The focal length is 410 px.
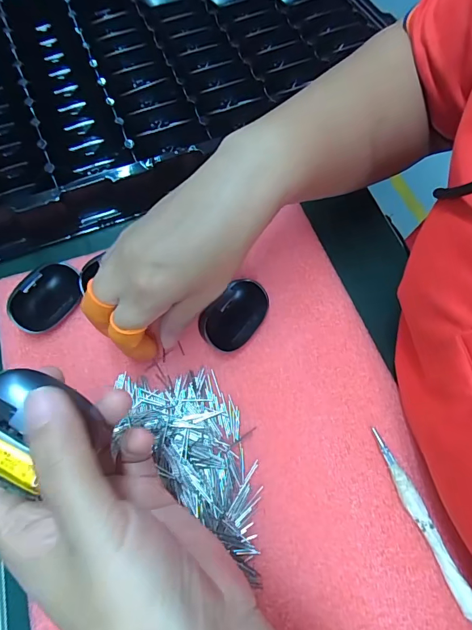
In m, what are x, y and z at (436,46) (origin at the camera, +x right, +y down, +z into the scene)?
(0.125, -0.167, 0.254)

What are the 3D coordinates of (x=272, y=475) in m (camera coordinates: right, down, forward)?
(0.024, 0.104, 0.263)

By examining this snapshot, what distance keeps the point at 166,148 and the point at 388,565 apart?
367 mm

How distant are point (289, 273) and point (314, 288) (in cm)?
2.4

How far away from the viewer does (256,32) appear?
42.9 centimetres

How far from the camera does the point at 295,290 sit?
0.33 meters

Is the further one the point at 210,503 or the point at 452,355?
the point at 210,503

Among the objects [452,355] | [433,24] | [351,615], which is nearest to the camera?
[452,355]

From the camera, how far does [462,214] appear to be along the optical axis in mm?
199

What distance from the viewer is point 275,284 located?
1.072ft

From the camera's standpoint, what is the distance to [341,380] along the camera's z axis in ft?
0.95

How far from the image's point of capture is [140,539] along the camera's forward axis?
0.14 metres

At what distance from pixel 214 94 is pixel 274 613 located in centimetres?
41.7

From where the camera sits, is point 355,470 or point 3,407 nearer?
point 3,407

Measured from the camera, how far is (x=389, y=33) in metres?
0.30

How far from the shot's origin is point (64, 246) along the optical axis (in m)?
0.36

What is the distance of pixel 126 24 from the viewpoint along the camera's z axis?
0.44 m

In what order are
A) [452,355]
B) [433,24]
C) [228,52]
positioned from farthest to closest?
[228,52] → [433,24] → [452,355]

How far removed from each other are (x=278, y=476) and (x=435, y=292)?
148mm

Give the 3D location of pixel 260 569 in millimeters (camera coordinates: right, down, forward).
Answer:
(15, 151, 242)

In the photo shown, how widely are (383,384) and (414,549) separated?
101 mm

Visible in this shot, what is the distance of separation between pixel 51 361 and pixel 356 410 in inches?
8.78

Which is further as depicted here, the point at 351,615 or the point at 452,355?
the point at 351,615
